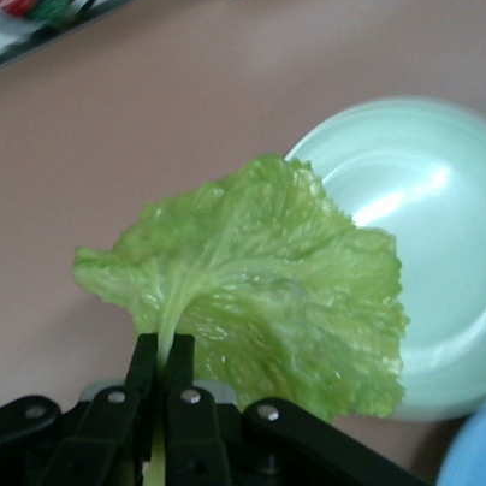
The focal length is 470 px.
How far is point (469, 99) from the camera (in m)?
0.34
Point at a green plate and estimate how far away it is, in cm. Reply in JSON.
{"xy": [479, 270], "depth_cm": 30.2}
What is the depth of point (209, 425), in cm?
10.7
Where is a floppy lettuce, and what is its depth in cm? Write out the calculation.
Pixel: (268, 270)
Edges: (161, 200), (396, 404)
Apparent size = √((396 - 161)² + (404 - 200)²) = 311 px
Actual size ≈ 12.0 cm
Distance from the camera = focal length × actual size / apparent size = 470 × 12.0 / 311 = 18.1 cm
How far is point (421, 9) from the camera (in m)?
0.35
